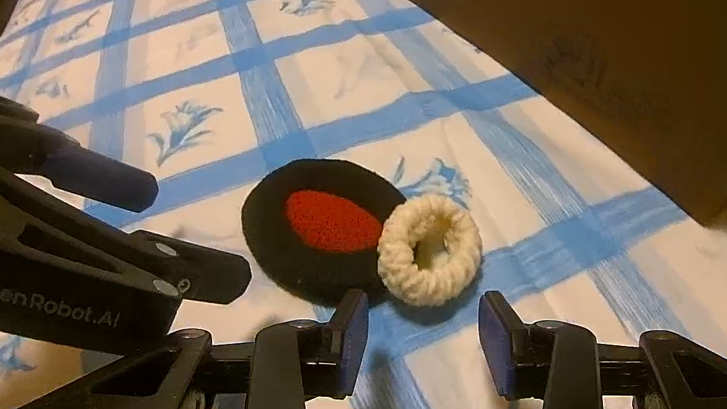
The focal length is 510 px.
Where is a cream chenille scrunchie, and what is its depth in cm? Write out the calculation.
Pixel: (428, 249)
Opposite edges: (429, 194), (429, 306)
Size in pixels = 306 − 194 = 112 px
True size ≈ 4.5 cm
Distance = focal length × true size ÷ size in pixels = 510 × 4.5 ÷ 112 = 20.5 cm
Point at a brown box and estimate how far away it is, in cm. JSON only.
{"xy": [680, 19], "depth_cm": 19.3}
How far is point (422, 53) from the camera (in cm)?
33.8
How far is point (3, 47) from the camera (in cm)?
40.7
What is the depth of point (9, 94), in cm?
33.4
